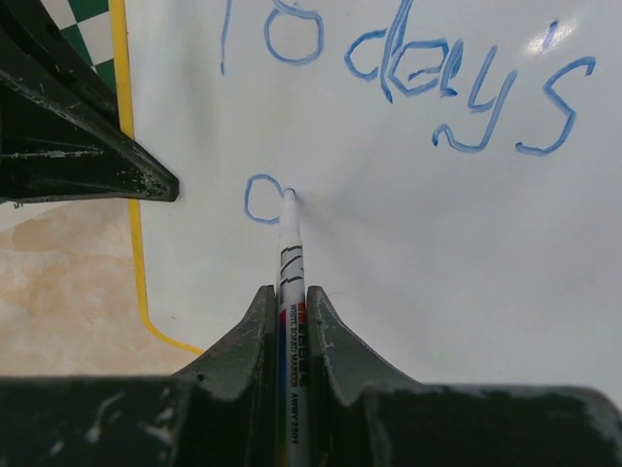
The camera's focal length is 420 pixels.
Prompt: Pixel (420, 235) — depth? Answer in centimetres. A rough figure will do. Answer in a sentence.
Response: The depth of pixel (420, 235) is 19 cm.

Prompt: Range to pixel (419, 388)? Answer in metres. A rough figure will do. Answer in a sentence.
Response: Pixel (419, 388) is at a depth of 0.03 m.

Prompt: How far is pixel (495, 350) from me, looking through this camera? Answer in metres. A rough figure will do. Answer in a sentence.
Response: Measured from the camera, pixel (495, 350) is 0.23 m away.

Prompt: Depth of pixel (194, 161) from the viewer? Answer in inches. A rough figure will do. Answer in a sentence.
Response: Pixel (194, 161) sits 7 in from the camera.

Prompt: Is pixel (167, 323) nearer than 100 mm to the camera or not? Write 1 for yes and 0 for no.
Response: 0

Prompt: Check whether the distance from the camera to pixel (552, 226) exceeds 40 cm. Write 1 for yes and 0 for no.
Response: 0

